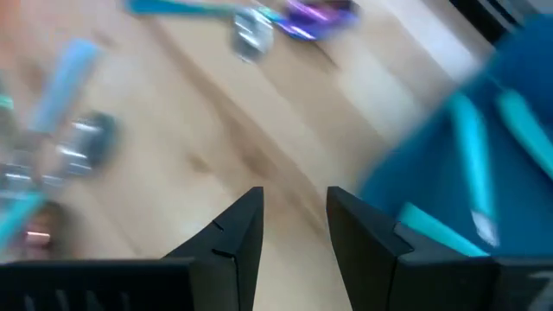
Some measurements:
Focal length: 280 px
(1) How much length does the teal handle at (79, 55) have? Use millimeters. Roughly is fine. Format: JSON
Solution: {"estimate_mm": 89}
(2) What's the range from the camera to the teal handle at (79, 55)? Use millimeters. Roughly is fine. Format: JSON
Solution: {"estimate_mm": 248}
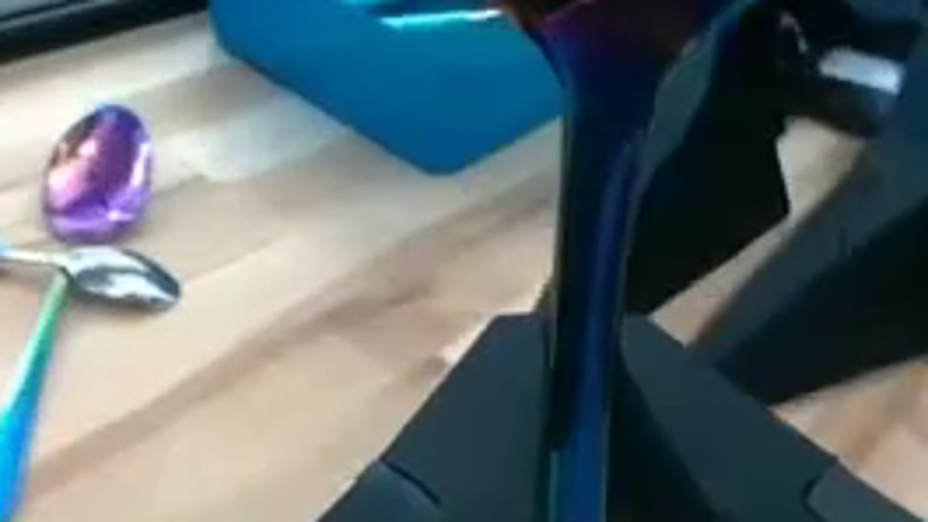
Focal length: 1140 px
(3) What's the range from the camera to the purple spoon at (96, 187)? Use millimeters. Roughly is fine. Format: JSON
Solution: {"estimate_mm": 460}
